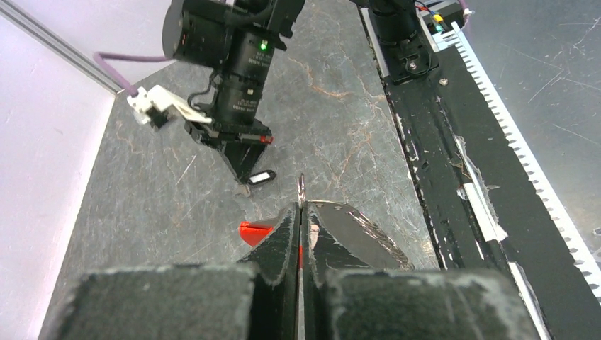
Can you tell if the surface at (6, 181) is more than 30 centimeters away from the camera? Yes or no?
yes
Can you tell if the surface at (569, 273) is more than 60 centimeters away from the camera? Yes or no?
no
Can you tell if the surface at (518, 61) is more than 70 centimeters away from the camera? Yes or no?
no
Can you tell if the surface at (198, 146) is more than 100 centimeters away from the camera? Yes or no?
no
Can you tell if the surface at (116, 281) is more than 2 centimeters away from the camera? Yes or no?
yes
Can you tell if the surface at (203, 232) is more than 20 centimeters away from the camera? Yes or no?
yes
